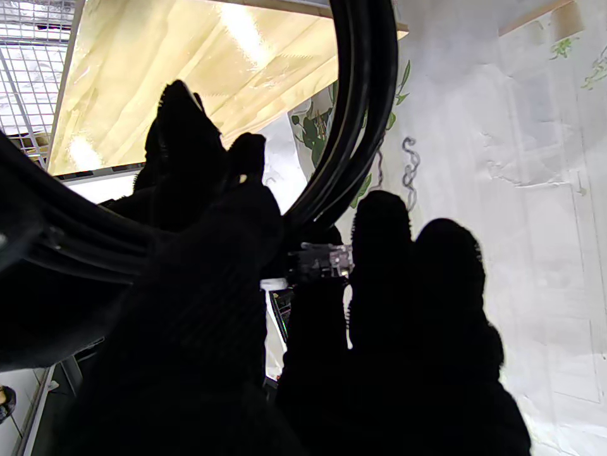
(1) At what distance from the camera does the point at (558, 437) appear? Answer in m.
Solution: 0.506m.
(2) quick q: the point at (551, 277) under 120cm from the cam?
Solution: Yes.
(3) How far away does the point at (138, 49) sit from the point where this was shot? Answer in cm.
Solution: 21.6cm.
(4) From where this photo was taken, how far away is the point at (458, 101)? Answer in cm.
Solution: 55.5cm.
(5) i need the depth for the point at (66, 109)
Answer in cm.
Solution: 26.5cm.
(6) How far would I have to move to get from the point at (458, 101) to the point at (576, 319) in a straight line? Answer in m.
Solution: 0.367m.
